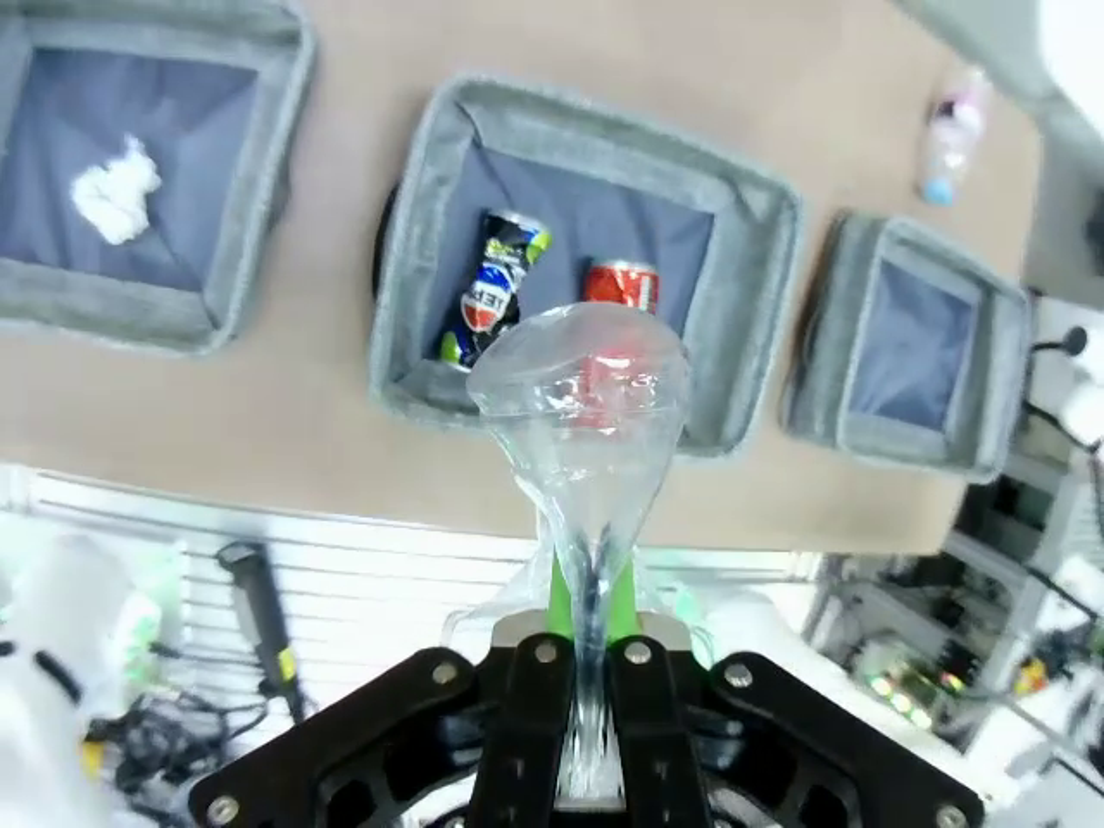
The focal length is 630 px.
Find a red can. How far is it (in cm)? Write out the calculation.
Pixel: (627, 283)
Edge pixels: (587, 276), (656, 290)
Span in the image = √((656 - 587)² + (290 - 276)²) = 70 px
Physical span ≈ 5.0 cm
Depth = focal length · physical span / span in the image = 630 · 5.0 / 70 = 45.0 cm
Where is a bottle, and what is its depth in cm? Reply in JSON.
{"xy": [956, 121], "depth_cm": 49.9}
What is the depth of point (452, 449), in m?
0.476
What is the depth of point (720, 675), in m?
0.100
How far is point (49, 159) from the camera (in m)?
0.309
